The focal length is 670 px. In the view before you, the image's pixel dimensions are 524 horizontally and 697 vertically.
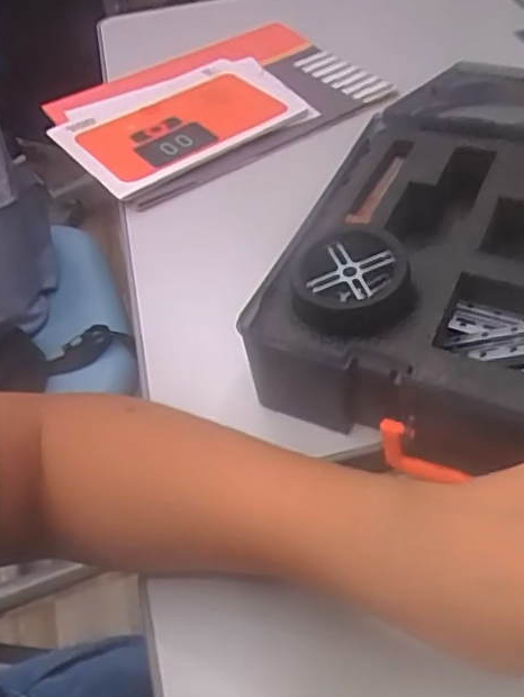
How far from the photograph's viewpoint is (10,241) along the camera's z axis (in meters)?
0.802

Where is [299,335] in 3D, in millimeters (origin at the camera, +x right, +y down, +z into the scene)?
(20, -7, 360)

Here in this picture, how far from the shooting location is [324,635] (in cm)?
32.3

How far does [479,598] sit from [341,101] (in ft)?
1.675

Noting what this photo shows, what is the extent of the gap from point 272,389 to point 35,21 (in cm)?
111.8

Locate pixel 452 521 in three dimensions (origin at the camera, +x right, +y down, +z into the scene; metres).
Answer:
(0.073, 0.065, 0.255)

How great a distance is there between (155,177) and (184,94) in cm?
12.9

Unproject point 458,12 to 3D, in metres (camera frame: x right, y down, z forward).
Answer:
(0.263, -0.449, 0.865)

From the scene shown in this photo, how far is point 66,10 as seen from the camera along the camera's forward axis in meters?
1.210

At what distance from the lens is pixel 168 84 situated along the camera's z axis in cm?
66.5

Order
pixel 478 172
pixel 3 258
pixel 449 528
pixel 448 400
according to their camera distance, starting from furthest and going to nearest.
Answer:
pixel 3 258 > pixel 478 172 > pixel 448 400 > pixel 449 528

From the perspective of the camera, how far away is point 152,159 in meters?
0.596

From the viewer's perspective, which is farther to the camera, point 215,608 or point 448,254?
point 448,254

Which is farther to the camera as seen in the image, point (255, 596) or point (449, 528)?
point (255, 596)

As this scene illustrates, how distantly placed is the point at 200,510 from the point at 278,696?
0.300ft

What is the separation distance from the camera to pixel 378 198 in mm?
443

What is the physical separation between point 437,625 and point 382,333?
152 mm

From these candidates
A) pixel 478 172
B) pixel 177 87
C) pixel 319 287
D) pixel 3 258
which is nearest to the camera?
pixel 319 287

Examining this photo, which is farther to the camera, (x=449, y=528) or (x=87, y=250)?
(x=87, y=250)

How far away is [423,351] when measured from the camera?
34.4 cm

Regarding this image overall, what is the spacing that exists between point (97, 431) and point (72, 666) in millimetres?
250

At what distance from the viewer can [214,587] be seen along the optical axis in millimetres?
341

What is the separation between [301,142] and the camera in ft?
1.994
